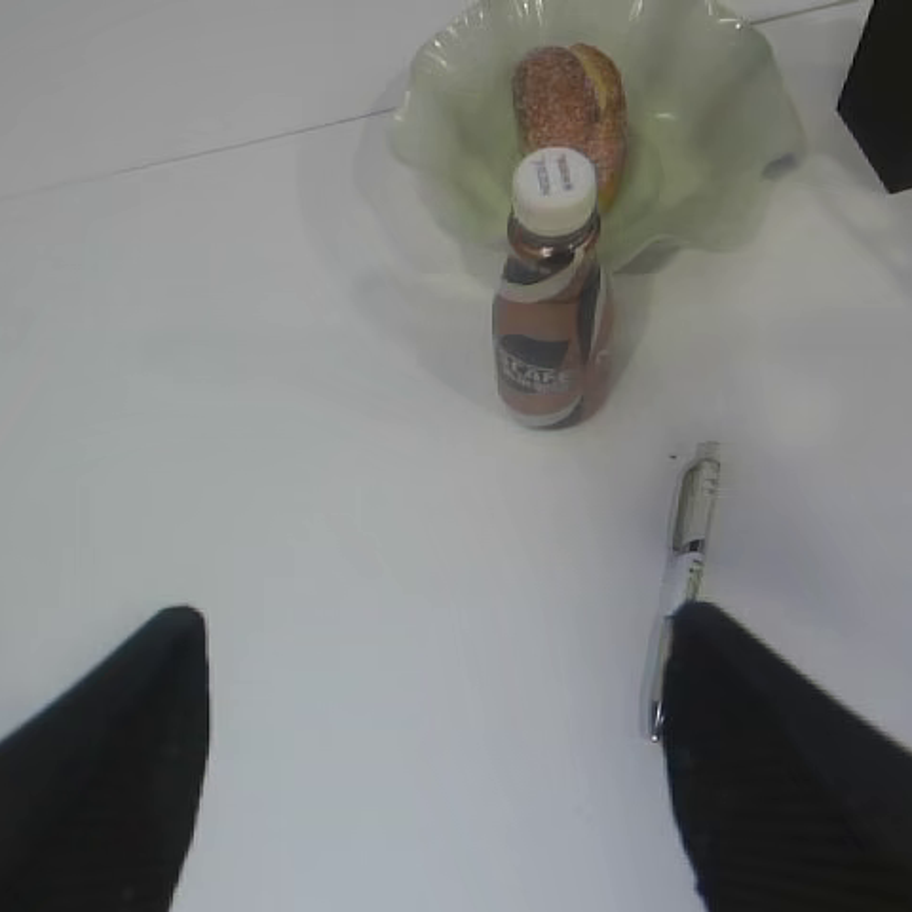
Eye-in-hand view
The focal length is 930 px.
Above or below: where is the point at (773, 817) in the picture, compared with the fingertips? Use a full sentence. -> The point at (773, 817) appears below the fingertips in the picture.
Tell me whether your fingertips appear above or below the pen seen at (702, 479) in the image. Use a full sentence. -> The fingertips appear below the pen seen at (702, 479) in the image.
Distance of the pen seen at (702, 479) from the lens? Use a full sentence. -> The pen seen at (702, 479) sits 0.454 m from the camera.
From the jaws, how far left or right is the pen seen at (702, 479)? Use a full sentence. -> The left/right gap between the gripper fingers and the pen seen at (702, 479) measures 0.134 m to the right.
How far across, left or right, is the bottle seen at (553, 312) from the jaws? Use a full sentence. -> Measured left/right from the fingertips, the bottle seen at (553, 312) sits 0.054 m to the right.
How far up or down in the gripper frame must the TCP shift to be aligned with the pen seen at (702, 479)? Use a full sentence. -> The up/down move of the end effector in its own frame that lines it up with the pen seen at (702, 479) is 0.115 m down.
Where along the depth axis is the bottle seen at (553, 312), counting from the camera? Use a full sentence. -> The camera sees the bottle seen at (553, 312) at a depth of 0.397 m.
